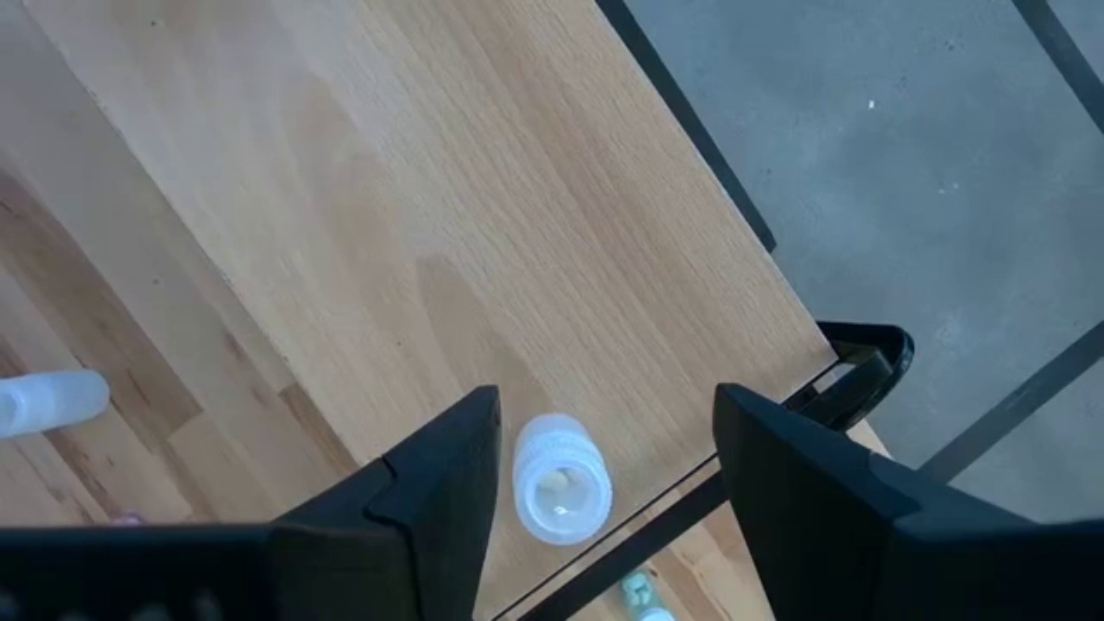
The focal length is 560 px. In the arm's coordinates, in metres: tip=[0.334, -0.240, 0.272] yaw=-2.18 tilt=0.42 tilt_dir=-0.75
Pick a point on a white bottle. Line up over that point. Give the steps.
White bottle: at (47, 399)
Spot straight below the gripper: (570, 372)
Offset right in the picture ≈ -0.291 m
Offset up in the picture ≈ -0.020 m
Picture right, in the arm's axes = (cos(yaw), sin(yaw)) = (cos(-2.18), sin(-2.18)) = (-0.572, -0.820)
Picture up, in the arm's axes = (-sin(yaw), cos(yaw)) = (0.820, -0.572)
Move = offset right · picture right + offset up · picture up = -0.291 · (-0.572, -0.820) + (-0.020) · (0.820, -0.572) = (0.150, 0.250) m
New position = tip + move = (0.334, -0.240) + (0.150, 0.250) = (0.484, 0.010) m
Distance to move = √(0.150² + 0.250²) = 0.292 m
Lined up to begin with (within 0.02 m)? 0.292 ≥ 0.02, so no
